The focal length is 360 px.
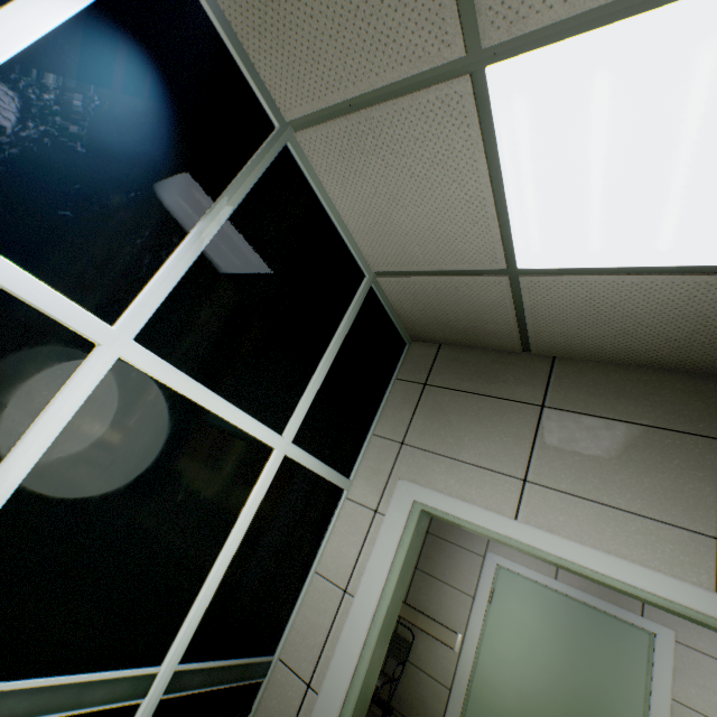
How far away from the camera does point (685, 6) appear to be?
93 cm

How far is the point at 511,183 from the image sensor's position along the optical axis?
4.97ft

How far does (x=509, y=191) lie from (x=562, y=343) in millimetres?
1143

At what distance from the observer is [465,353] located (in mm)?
2732

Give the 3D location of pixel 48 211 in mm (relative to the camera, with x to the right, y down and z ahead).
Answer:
(-936, -445, 1083)

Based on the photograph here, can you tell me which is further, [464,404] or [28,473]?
[464,404]

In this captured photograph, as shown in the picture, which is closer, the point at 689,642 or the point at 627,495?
the point at 627,495

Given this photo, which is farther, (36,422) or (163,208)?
(163,208)

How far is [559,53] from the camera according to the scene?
1.10 metres

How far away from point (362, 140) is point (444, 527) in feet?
16.4

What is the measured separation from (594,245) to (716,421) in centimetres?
117

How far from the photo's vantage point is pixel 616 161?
129 centimetres

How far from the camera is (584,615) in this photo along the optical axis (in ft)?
13.0

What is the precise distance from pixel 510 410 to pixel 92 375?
2.22 meters

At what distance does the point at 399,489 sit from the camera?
236 centimetres

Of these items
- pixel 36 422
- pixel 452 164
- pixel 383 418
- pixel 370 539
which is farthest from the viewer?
pixel 383 418

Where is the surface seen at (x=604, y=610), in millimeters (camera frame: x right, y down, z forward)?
(2689, 2750, 3920)

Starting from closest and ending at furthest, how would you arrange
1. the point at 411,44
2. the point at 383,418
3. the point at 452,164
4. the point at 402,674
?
the point at 411,44 → the point at 452,164 → the point at 383,418 → the point at 402,674

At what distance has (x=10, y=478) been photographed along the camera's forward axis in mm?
1065

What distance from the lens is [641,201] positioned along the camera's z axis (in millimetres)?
1368

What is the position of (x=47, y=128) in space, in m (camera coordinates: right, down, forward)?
(-0.92, -0.68, 1.06)

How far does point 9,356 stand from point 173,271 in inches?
21.9

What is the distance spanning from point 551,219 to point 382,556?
6.69 ft
